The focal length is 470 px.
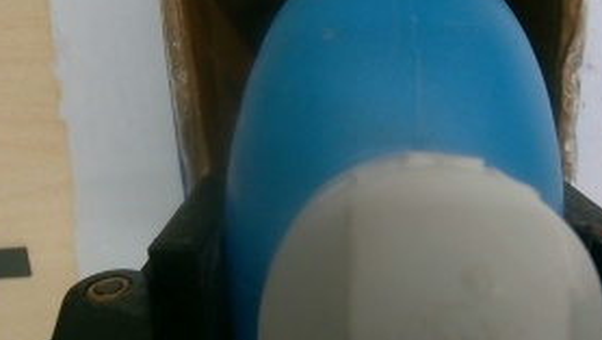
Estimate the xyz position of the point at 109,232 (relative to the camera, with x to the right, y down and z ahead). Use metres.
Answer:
(-0.115, 0.038, 0.291)

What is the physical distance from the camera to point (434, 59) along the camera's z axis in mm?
67

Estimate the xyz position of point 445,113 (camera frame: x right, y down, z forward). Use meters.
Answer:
(0.020, -0.008, 0.064)

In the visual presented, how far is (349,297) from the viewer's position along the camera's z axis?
0.053 meters

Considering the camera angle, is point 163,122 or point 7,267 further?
point 7,267

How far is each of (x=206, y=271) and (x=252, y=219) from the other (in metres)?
0.011

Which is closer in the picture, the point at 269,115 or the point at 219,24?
the point at 269,115

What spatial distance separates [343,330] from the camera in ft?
0.174

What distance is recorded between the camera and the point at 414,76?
66 millimetres

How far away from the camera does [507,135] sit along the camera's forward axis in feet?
0.215

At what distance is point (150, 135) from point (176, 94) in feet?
0.571

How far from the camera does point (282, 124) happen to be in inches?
2.76

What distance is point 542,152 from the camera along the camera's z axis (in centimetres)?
6.9

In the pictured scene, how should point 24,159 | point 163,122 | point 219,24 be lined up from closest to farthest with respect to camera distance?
point 219,24 < point 163,122 < point 24,159

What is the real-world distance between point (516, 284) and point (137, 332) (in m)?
0.048

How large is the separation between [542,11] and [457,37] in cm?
6.4

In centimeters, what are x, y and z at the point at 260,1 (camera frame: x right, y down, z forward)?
(-1.5, -6.3, 17.4)

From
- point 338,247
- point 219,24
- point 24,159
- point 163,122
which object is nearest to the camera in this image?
point 338,247

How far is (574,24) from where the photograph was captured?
105 mm

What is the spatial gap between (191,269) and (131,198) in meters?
0.230

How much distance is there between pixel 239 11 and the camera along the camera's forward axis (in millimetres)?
165

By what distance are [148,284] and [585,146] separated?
27.9 cm

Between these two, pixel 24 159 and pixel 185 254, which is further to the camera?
pixel 24 159
